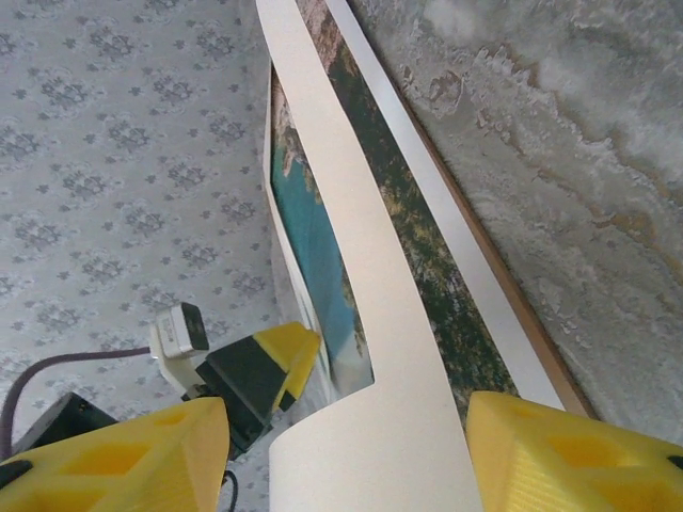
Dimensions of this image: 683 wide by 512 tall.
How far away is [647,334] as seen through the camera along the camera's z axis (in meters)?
0.100

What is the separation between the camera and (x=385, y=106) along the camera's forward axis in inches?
7.84

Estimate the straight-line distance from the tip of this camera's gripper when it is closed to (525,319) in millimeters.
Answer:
73

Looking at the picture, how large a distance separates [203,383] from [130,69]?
0.444m

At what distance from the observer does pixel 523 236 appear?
13.2cm

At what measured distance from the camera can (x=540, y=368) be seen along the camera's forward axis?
0.432ft

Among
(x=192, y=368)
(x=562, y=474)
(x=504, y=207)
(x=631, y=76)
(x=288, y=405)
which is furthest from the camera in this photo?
(x=288, y=405)

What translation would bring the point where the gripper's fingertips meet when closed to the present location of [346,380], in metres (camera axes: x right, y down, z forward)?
(0.002, 0.064, 0.242)

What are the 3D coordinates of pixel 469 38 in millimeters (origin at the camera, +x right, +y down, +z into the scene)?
(43, -74, 141)

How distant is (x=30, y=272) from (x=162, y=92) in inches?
11.66

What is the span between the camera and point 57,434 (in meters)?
0.273

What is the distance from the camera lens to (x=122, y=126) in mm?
551

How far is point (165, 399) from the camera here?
2.063ft

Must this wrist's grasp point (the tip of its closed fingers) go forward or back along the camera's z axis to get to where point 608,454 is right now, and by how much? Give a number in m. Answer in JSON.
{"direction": "back", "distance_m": 0.025}

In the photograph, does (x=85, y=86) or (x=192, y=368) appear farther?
(x=85, y=86)

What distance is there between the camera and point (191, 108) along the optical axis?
578 millimetres

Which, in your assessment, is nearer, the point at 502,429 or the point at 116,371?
the point at 502,429

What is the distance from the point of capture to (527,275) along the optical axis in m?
0.134

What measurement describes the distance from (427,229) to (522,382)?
7.2 centimetres

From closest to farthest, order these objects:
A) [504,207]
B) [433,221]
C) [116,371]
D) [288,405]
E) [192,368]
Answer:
1. [504,207]
2. [433,221]
3. [192,368]
4. [288,405]
5. [116,371]

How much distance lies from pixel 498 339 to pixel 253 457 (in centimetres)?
66.3

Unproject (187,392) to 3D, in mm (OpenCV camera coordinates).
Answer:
(-114, 99, 303)

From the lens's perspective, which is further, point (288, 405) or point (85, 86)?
point (85, 86)

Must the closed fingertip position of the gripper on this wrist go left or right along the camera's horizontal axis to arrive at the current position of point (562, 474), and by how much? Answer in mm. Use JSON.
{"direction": "right", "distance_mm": 30}

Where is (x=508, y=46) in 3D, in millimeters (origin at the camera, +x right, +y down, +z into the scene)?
(50, -64, 125)

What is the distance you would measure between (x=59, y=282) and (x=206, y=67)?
0.354 m

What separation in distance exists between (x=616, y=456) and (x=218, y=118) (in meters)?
0.615
